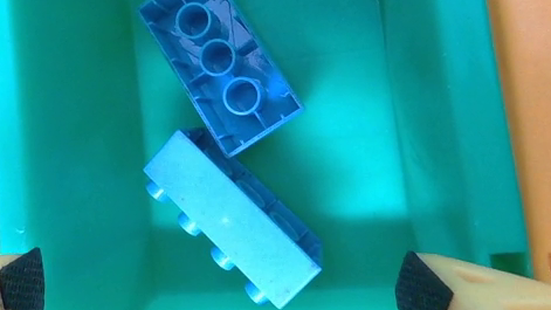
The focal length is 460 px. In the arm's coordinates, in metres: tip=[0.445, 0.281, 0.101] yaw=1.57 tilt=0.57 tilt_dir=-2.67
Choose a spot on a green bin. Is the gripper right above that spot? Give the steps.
Green bin: at (66, 75)
Going straight down, the gripper lands at: (265, 222)
Offset right in the image ≈ -0.058 m
Offset up in the image ≈ 0.046 m
Image right, in the arm's axes = (cos(yaw), sin(yaw)) = (cos(1.57), sin(1.57)) = (0.001, 1.000)
Image up, in the arm's axes = (-sin(yaw), cos(yaw)) = (-1.000, 0.001)
Move = offset right · image right + offset up · image up = -0.058 · (0.001, 1.000) + 0.046 · (-1.000, 0.001) = (-0.046, -0.058) m
Target = tip + move = (0.445, 0.281) + (-0.046, -0.058) = (0.399, 0.223) m
Distance to move = √((-0.046)² + (-0.058)²) = 0.074 m
Lined up (within 0.02 m)? 0.074 ≥ 0.02, so no
